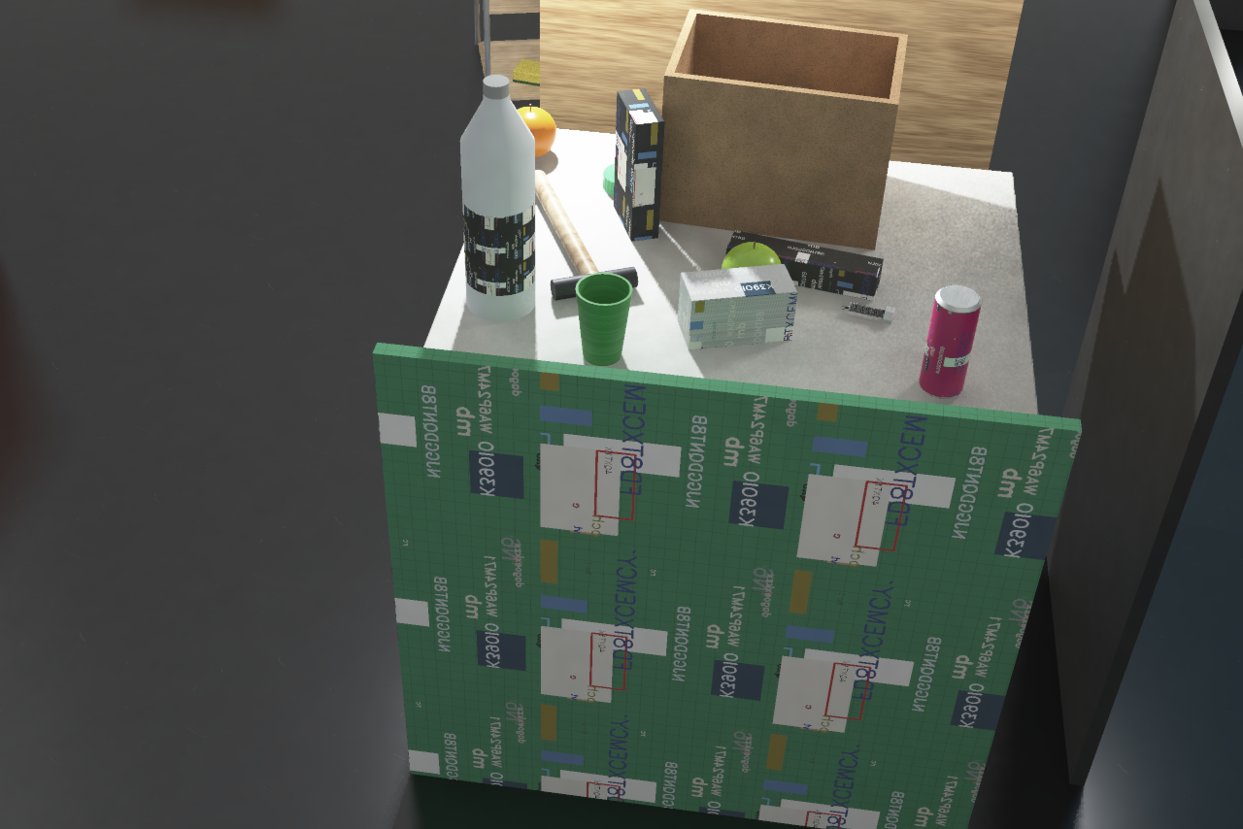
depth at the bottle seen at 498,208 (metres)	1.85
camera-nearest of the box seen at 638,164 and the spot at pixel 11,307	box seen at 638,164
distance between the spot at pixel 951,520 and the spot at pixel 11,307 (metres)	2.00
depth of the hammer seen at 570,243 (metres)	2.06
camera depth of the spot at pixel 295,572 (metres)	2.48
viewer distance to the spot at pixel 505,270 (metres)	1.91
